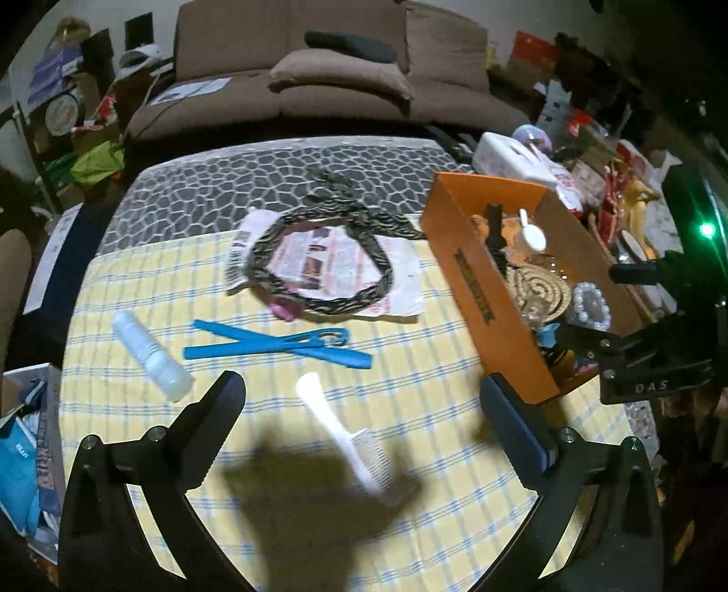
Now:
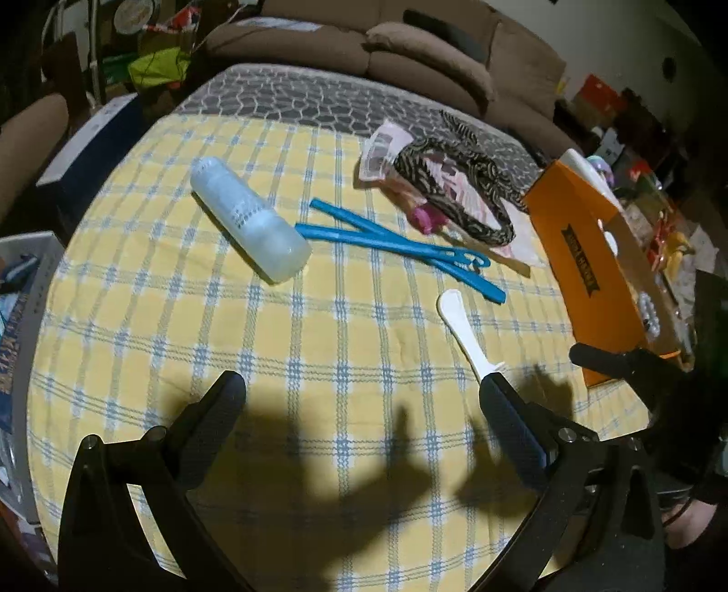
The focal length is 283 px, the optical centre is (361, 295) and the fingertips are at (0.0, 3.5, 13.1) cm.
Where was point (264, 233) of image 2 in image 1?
[156, 372]
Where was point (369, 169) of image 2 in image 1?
[229, 279]
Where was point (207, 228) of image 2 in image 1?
[134, 365]
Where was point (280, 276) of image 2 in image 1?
[176, 396]
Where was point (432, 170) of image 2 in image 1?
[293, 250]
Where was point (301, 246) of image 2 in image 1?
[181, 374]
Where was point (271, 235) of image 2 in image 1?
[162, 371]
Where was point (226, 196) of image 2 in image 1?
[133, 345]
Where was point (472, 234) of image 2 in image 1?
[324, 313]
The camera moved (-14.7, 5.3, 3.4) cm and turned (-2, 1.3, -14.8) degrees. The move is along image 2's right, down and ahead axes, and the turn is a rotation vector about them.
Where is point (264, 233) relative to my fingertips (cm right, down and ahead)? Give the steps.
In image 1: (156, 372)
Lens distortion: too large to triangulate
Depth ≈ 16.8 cm
Right of the camera ≈ -6.1 cm
Down from the camera ≈ -3.9 cm
From the fingertips = (right, down, depth) - fingertips = (-6.1, -3.9, 16.8) - (0.0, 3.5, 13.1) = (-6.1, -7.4, 3.7) cm
Between the fingers? no
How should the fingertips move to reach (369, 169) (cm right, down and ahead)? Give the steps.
In image 1: (229, 279)
Lens distortion: too large to triangulate
Depth ≈ 24.6 cm
Right of the camera ≈ 0.7 cm
Down from the camera ≈ -11.7 cm
From the fingertips = (right, down, depth) - fingertips = (0.7, -11.7, 24.6) - (0.0, 3.5, 13.1) = (0.7, -15.2, 11.5) cm
Between the fingers? no
